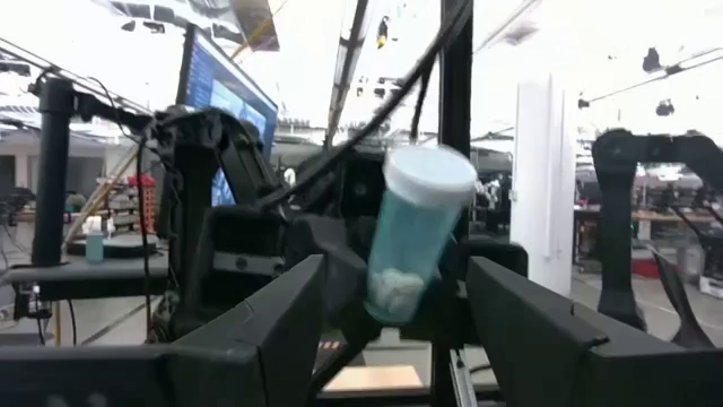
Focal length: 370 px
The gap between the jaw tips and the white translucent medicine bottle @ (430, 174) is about 30mm.
